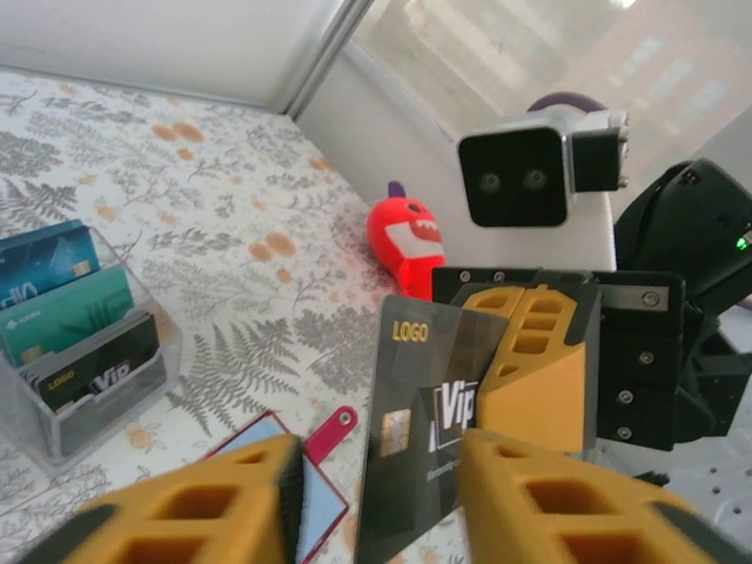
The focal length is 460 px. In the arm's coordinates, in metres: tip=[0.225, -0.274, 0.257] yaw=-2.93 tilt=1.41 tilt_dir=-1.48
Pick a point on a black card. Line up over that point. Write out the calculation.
Black card: pixel (411, 435)
Spot straight below the gripper: (380, 454)
Error right in the picture ≈ 0.006 m
Error up in the picture ≈ 0.005 m
Picture right, in the arm's axes = (cos(yaw), sin(yaw)) = (cos(-2.93), sin(-2.93)) = (-0.978, -0.210)
Picture up, in the arm's axes = (-sin(yaw), cos(yaw)) = (0.210, -0.978)
Move = error right × picture right + error up × picture up = 0.006 × (-0.978, -0.210) + 0.005 × (0.210, -0.978) = (-0.005, -0.006) m
Goal = tip + move = (0.225, -0.274) + (-0.005, -0.006) = (0.220, -0.280) m
Distance to move = √((-0.005)² + (-0.006)²) = 0.008 m
Lined up before the move (within 0.02 m)? 0.008 < 0.02, so yes
